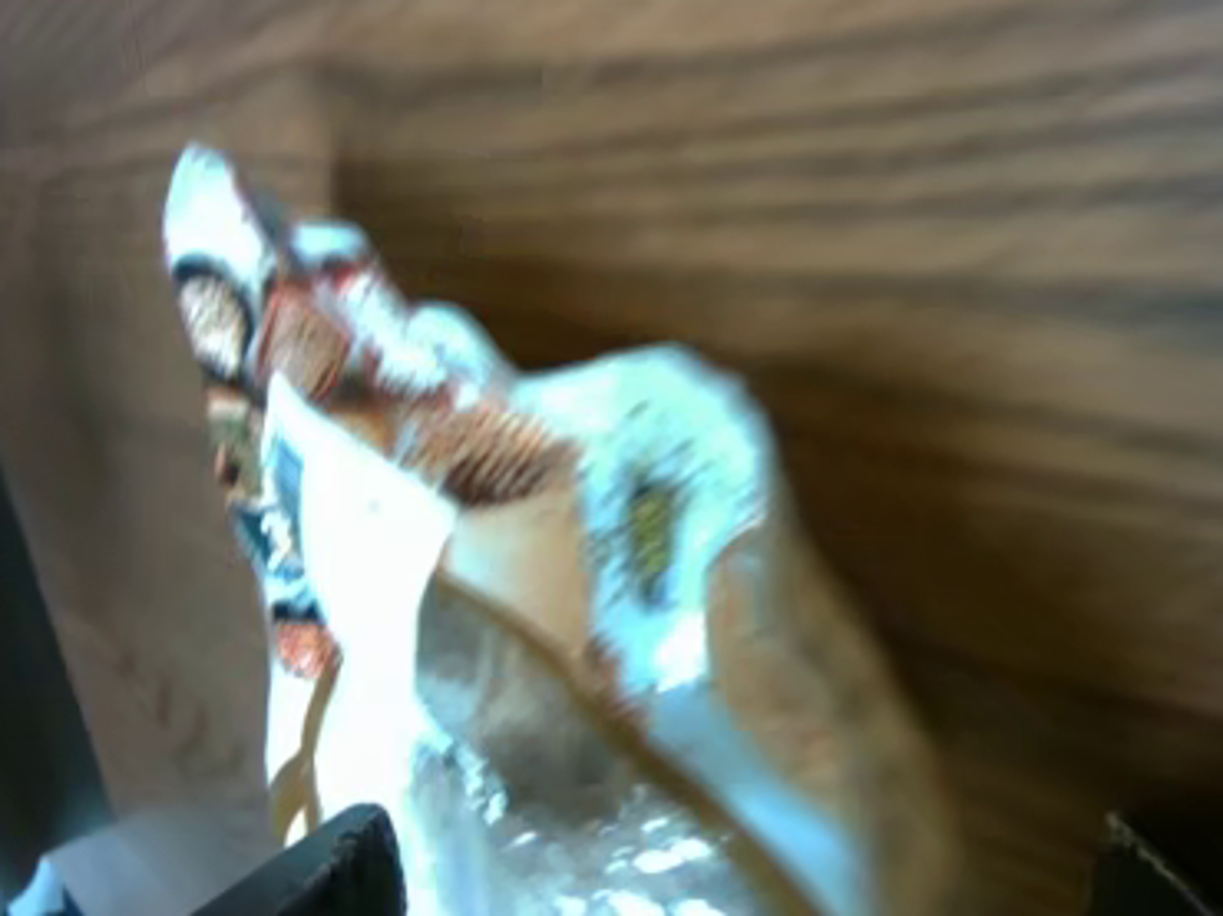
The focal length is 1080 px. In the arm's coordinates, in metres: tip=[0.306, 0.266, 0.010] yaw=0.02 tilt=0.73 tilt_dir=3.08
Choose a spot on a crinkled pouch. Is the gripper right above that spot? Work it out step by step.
Crinkled pouch: at (580, 676)
Spot straight below the gripper: (810, 814)
Error right in the picture ≈ -0.023 m
Error up in the picture ≈ 0.009 m
Picture right, in the arm's axes = (cos(yaw), sin(yaw)) = (cos(0.02), sin(0.02)) = (1.000, 0.020)
Picture up, in the arm's axes = (-sin(yaw), cos(yaw)) = (-0.020, 1.000)
Move = error right × picture right + error up × picture up = -0.023 × (1.000, 0.020) + 0.009 × (-0.020, 1.000) = (-0.023, 0.009) m
New position = tip + move = (0.306, 0.266) + (-0.023, 0.009) = (0.283, 0.275) m
Distance to move = √((-0.023)² + 0.009²) = 0.025 m
Lined up (within 0.02 m)? 0.025 ≥ 0.02, so no
